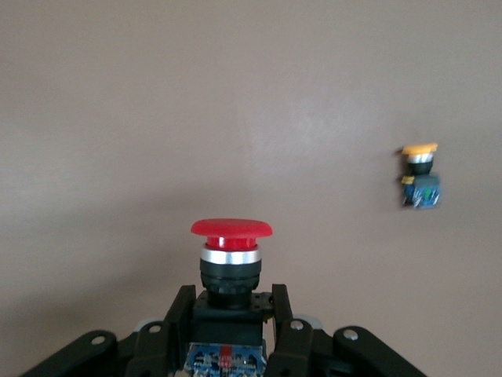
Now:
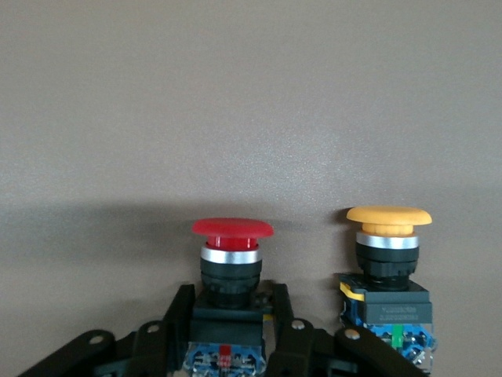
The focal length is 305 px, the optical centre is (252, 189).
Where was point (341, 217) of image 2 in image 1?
[398, 153]
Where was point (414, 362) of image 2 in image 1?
[434, 202]
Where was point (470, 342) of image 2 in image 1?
[456, 198]
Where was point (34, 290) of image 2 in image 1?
[280, 199]
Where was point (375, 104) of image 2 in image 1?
[409, 102]
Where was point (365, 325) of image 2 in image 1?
[414, 191]
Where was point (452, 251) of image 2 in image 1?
[446, 162]
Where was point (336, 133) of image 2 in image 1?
[393, 118]
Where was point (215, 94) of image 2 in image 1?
[341, 109]
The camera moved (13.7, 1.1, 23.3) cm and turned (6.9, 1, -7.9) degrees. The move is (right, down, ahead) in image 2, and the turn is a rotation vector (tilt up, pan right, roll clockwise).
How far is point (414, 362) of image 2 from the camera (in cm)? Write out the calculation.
In image 1: (434, 202)
Lens distortion: small
Corrected for the turn = (434, 202) rotated by (-6.9, -1, 7.9) degrees = (424, 264)
Disparity in y = 264 - 362 = -98 px
Pixels from centre = 264 - 189 = 75 px
Depth = (focal length × move down - pixels from centre × move ahead) / disparity = (305 × 1.1 - 75 × 23.3) / (-98) = (335.5 - 1747.5) / (-98) = -1412 / (-98) = 14.4 cm
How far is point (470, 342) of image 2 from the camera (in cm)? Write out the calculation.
In image 1: (456, 198)
Lens distortion: small
Corrected for the turn = (456, 198) rotated by (-6.9, -1, 7.9) degrees = (446, 263)
Disparity in y = 263 - 342 = -79 px
Pixels from centre = 263 - 189 = 74 px
Depth = (focal length × move down - pixels from centre × move ahead) / disparity = (305 × 1.1 - 74 × 23.3) / (-79) = (335.5 - 1724.2) / (-79) = -1388.7 / (-79) = 17.6 cm
